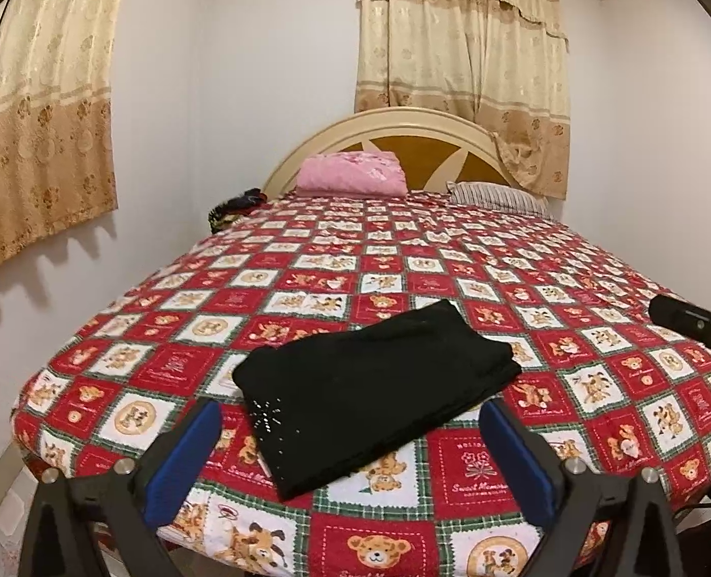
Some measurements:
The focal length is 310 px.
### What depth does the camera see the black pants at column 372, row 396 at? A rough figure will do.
I'd estimate 27 centimeters.

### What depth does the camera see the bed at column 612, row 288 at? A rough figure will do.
I'd estimate 61 centimeters.

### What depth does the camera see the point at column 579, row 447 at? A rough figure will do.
I'd estimate 22 centimeters.

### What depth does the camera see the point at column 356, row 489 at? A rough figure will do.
I'd estimate 21 centimeters.

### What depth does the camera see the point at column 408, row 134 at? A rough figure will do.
I'd estimate 171 centimeters.

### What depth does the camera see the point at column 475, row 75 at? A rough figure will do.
I'd estimate 154 centimeters.

